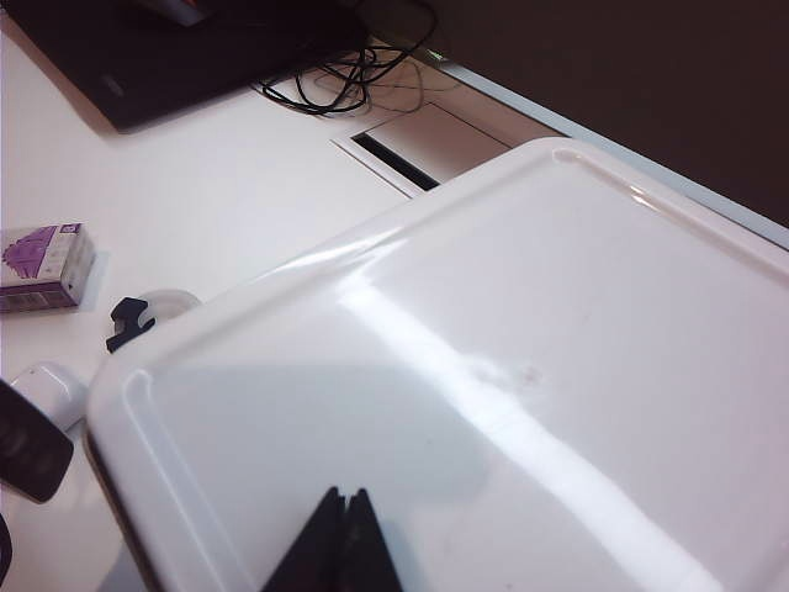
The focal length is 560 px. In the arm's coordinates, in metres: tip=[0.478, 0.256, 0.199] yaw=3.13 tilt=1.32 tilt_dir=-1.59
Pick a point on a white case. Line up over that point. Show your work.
White case: pixel (48, 386)
Spot straight below the gripper: (353, 568)
Gap right in the image ≈ -0.170 m
Gap up in the image ≈ 0.124 m
Image right, in the arm's axes = (cos(yaw), sin(yaw)) = (cos(3.13), sin(3.13)) = (-1.000, 0.012)
Image up, in the arm's axes = (-sin(yaw), cos(yaw)) = (-0.012, -1.000)
Move = gap right · image right + gap up · image up = -0.170 · (-1.000, 0.012) + 0.124 · (-0.012, -1.000) = (0.169, -0.126) m
New position = tip + move = (0.478, 0.256) + (0.169, -0.126) = (0.647, 0.130) m
Length of the move = √(0.169² + (-0.126)²) = 0.211 m
Lined up already (within 0.02 m)? 0.211 ≥ 0.02, so no
